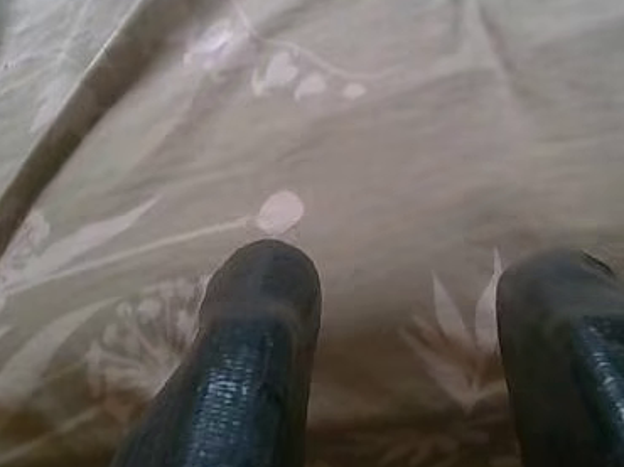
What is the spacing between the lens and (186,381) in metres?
0.07

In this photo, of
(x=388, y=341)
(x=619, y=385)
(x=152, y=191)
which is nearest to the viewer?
(x=619, y=385)

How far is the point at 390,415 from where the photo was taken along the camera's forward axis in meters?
0.29

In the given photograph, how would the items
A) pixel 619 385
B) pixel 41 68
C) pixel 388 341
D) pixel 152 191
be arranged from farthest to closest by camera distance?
1. pixel 41 68
2. pixel 152 191
3. pixel 388 341
4. pixel 619 385

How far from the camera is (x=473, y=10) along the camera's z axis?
318mm

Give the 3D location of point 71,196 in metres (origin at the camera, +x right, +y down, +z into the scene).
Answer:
(-0.117, -0.018, 0.340)

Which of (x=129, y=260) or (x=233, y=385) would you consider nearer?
(x=233, y=385)

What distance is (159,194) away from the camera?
32.6 centimetres

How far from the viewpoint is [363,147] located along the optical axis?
30.5cm

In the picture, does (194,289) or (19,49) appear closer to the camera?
(194,289)

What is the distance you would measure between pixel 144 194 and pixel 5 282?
0.261 ft

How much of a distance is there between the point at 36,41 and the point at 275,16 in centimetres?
14.2

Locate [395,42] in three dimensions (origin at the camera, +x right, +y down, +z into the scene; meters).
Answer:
(0.040, -0.091, 0.323)

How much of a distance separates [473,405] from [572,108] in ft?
0.44

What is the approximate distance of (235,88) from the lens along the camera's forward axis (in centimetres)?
33.8

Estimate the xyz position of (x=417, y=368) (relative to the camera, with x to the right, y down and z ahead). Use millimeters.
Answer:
(44, 57, 280)

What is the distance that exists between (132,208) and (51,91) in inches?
3.60

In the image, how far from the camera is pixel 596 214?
10.44 inches

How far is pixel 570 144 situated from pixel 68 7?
286 mm

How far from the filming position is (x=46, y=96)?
369 millimetres

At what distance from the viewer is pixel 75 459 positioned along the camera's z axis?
0.33 meters

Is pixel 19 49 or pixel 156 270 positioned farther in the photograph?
pixel 19 49

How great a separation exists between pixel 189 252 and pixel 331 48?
0.393 feet
